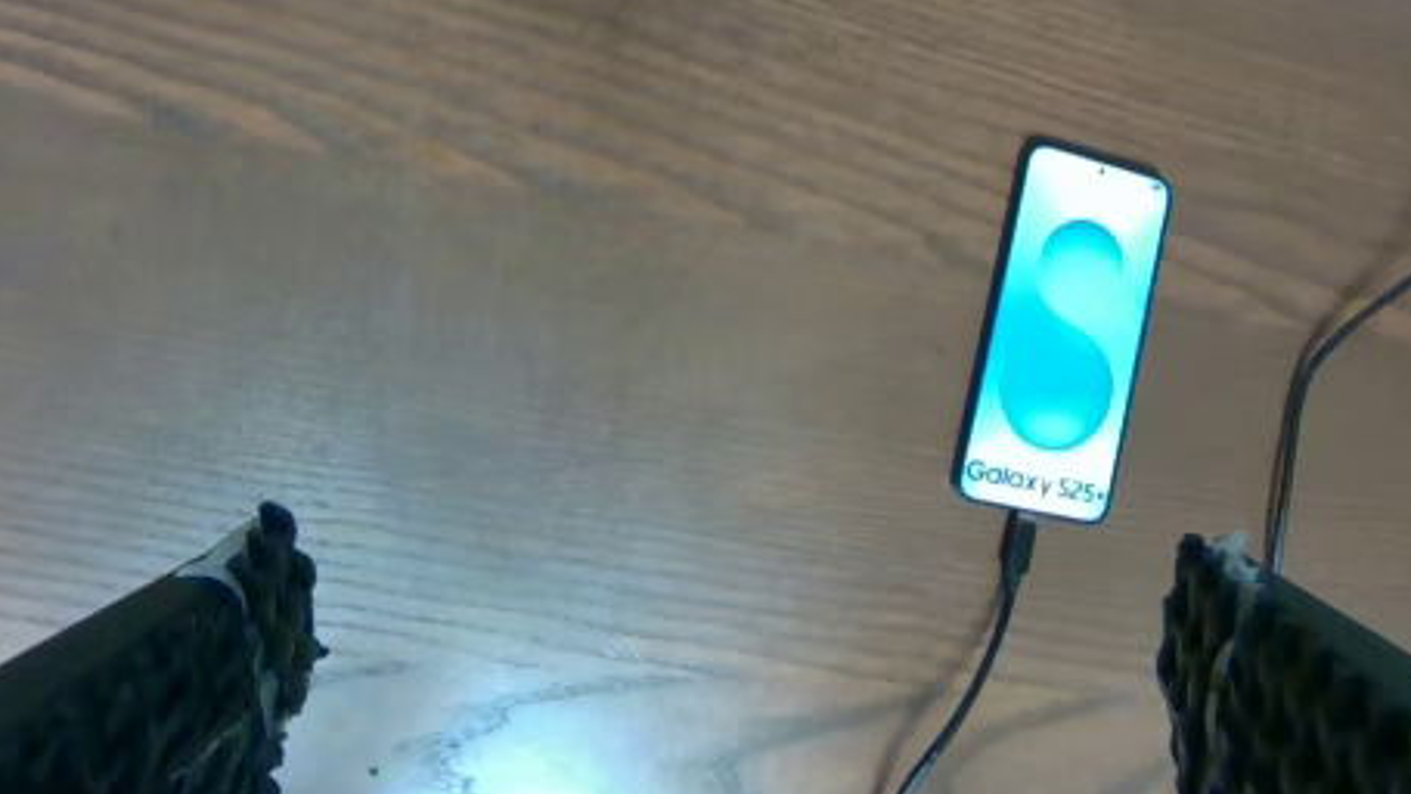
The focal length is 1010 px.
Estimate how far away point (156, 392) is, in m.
0.352
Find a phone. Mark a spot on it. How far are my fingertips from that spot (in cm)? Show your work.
Where the fingertips would meet: pixel (736, 606), depth: about 9.5 cm
Phone: pixel (1037, 454), depth: about 43.8 cm
Forward = object depth - fingertip depth = 43.8 - 9.5 = 34.3 cm
Right of the fingertips: about 12.7 cm
Down from the fingertips: about 5.5 cm
Distance = sqrt(forward^2 + right^2 + down^2) = sqrt(34.3^2 + 12.7^2 + 5.5^2) = 37.0 cm
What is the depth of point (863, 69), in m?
0.426
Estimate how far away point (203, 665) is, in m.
0.081
